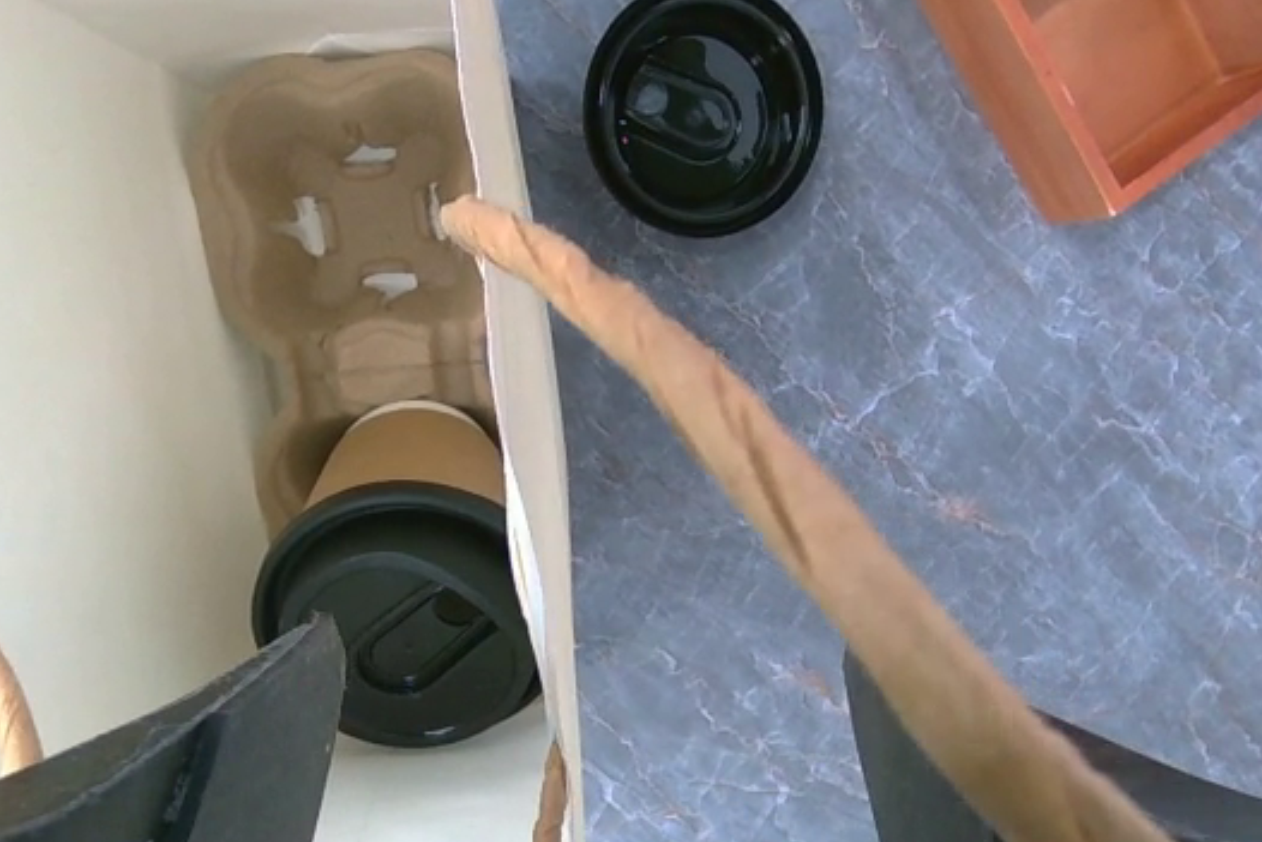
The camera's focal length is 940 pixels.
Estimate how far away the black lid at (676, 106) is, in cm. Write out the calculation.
Real size ≈ 8.8 cm
Edges: (584, 106), (821, 106)
Size in pixels = 821 - 584 = 237 px
Depth = focal length × real size / size in pixels = 940 × 8.8 / 237 = 34.9 cm
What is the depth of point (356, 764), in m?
0.278
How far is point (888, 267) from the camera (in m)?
0.382
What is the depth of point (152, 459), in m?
0.267
